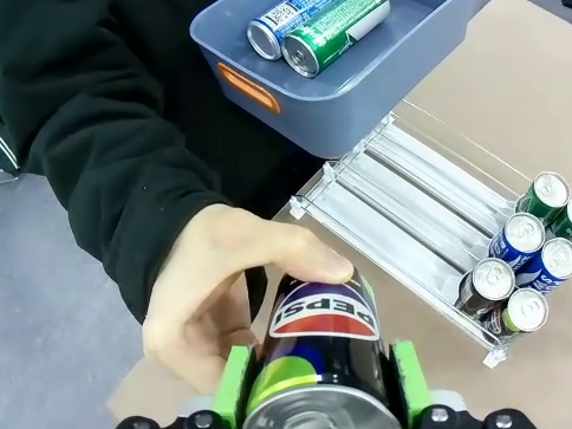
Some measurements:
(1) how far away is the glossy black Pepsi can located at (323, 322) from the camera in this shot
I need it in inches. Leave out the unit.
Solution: 5.4
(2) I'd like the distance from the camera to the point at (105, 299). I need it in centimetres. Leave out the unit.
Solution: 162.5
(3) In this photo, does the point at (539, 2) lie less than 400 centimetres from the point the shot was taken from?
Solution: Yep.
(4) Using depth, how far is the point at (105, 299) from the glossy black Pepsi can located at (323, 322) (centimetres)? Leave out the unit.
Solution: 170.0
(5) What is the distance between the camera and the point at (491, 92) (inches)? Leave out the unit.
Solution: 27.6
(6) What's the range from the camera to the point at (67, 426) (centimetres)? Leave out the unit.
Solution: 140.8
